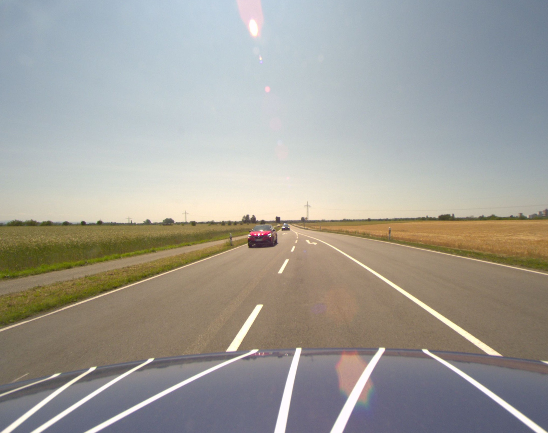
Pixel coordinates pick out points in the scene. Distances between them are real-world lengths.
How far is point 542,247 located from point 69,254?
28628 mm

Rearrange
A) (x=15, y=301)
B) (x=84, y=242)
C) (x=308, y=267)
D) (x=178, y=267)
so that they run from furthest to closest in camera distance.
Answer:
(x=84, y=242) → (x=178, y=267) → (x=308, y=267) → (x=15, y=301)

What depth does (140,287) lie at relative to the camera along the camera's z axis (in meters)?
7.67

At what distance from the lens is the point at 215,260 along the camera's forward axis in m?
12.4

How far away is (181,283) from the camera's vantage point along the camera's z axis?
7.90 metres

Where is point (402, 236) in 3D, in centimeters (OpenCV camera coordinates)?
(1585, 249, 2865)

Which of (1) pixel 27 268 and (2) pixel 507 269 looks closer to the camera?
(2) pixel 507 269

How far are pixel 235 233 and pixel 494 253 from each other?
34.2 meters

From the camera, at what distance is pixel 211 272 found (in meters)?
9.43

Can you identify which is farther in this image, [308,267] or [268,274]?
[308,267]

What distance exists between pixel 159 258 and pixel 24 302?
28.5 ft

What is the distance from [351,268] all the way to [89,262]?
12637 mm

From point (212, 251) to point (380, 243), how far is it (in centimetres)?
1136

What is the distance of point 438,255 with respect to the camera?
32.6 feet

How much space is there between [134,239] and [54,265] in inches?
228

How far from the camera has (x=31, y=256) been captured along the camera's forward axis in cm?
1212

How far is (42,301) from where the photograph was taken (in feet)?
21.3

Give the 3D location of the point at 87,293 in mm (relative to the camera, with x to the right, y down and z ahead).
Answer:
(-4949, 2080, 7114)

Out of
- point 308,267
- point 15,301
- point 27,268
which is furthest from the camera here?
point 27,268

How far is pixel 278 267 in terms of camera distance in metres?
9.57

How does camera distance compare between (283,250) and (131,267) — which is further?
(283,250)

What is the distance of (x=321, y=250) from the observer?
14425mm

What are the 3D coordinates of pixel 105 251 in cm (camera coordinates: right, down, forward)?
(-1004, 212, 1602)
